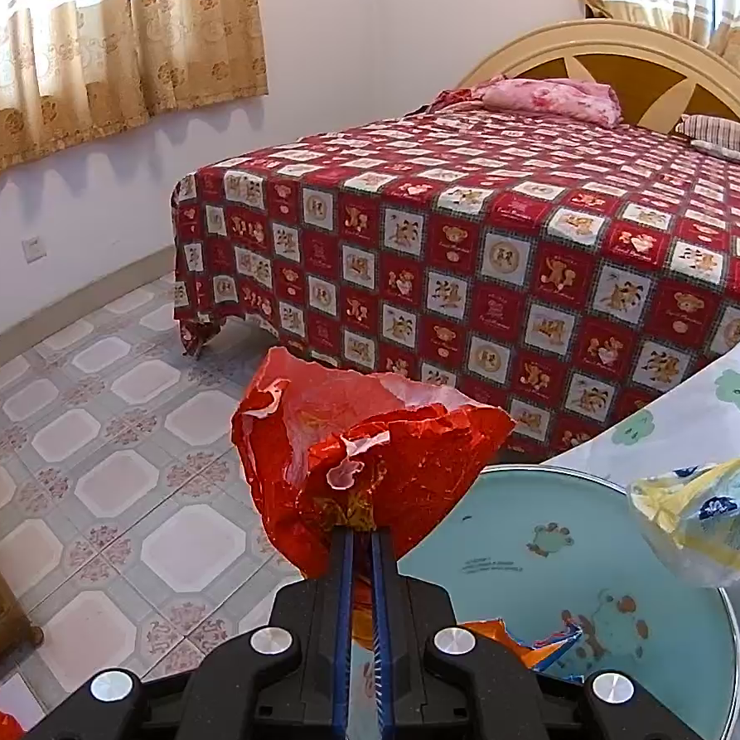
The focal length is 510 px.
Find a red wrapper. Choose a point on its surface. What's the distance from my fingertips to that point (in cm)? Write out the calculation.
Where the fingertips would meet: pixel (359, 550), depth ≈ 13.1 cm
Red wrapper: pixel (333, 445), depth ≈ 11.3 cm
Forward = object depth - fingertip depth = 11.3 - 13.1 = -1.8 cm
Right of the fingertips ≈ -0.6 cm
Down from the fingertips ≈ -2.8 cm
Straight-line distance = √(forward² + right² + down²) = √((-1.8)² + (-0.6)² + (-2.8)²) = 3.4 cm
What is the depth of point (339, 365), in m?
1.163
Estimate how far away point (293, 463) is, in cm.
11.6
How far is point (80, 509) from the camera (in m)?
1.066
